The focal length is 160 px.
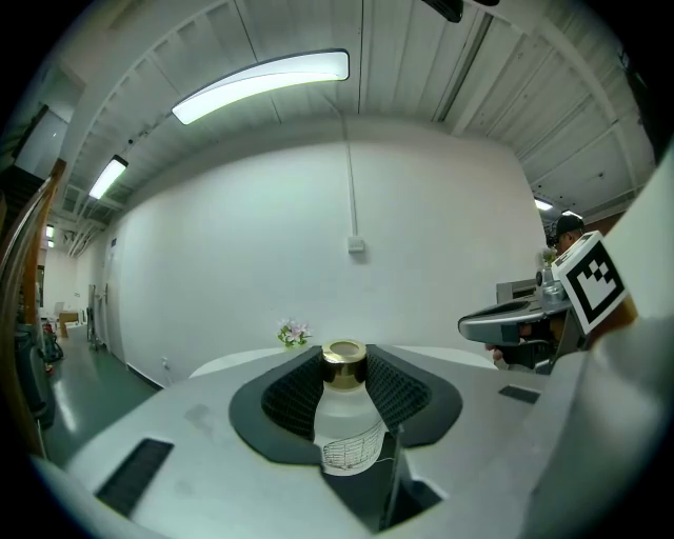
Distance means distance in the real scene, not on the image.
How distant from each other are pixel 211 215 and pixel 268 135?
0.842 meters

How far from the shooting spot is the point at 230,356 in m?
0.612

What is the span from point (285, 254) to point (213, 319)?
0.697m

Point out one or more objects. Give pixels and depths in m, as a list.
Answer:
- gold cap (344, 371): 0.086 m

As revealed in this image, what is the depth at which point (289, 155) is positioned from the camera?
3.366ft

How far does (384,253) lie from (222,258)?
41.93 inches

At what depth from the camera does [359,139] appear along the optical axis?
1.015 metres

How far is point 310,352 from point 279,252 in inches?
36.27

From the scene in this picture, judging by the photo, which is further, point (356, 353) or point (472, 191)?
point (472, 191)

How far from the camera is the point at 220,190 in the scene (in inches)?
40.25

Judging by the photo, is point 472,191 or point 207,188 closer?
point 472,191

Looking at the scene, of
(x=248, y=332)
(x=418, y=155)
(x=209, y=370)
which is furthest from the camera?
(x=418, y=155)

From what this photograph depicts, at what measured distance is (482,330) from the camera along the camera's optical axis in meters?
0.139

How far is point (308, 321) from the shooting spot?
87.2cm

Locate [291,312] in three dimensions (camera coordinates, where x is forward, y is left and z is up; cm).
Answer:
(88.3, 28.0, -24.9)

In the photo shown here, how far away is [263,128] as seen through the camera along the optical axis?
1.091m

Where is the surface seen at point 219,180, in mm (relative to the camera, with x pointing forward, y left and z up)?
(1037, 997, 741)

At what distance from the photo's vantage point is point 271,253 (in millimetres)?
933
